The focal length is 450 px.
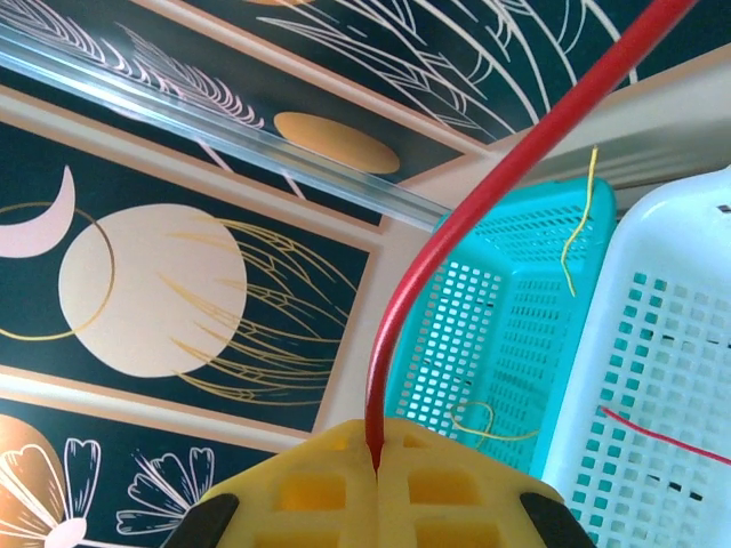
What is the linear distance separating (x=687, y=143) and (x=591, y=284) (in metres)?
0.156

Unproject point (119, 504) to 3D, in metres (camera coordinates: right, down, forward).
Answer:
(-0.357, 0.327, 0.649)

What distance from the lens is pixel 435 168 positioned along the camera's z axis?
0.580m

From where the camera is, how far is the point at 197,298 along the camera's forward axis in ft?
2.195

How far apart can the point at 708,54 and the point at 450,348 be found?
1.169ft

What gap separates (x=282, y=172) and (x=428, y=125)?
29.7 centimetres

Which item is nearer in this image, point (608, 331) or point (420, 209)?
point (608, 331)

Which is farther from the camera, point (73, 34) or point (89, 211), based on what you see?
point (89, 211)

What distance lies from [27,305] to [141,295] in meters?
0.140

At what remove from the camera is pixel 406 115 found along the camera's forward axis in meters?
0.455

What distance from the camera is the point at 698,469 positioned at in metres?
0.270

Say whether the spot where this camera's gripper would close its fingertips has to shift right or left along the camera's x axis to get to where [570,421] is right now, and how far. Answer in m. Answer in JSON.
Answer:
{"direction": "right", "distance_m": 0.122}

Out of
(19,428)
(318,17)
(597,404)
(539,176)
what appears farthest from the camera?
(19,428)

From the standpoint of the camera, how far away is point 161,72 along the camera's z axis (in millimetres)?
543

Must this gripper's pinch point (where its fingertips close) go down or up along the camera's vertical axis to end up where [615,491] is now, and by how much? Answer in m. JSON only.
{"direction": "down", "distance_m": 0.093}

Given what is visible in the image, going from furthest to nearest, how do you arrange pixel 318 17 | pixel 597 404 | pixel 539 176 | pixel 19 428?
pixel 19 428, pixel 539 176, pixel 318 17, pixel 597 404

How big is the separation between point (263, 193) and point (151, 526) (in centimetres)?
52.5

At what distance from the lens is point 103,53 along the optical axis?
1.767 ft

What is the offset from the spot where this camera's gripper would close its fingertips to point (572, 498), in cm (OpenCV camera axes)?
(12.2, 9.6, 17.3)

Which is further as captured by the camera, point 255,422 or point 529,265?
point 255,422

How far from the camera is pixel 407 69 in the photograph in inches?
14.48

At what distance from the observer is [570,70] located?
30.4 centimetres

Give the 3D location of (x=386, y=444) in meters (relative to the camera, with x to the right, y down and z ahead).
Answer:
(0.004, 0.029, 0.078)

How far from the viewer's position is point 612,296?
0.274 metres

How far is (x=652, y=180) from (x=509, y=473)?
44.3 cm

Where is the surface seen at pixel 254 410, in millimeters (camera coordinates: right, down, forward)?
(-173, 205, 701)

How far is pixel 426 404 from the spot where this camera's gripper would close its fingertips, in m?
0.445
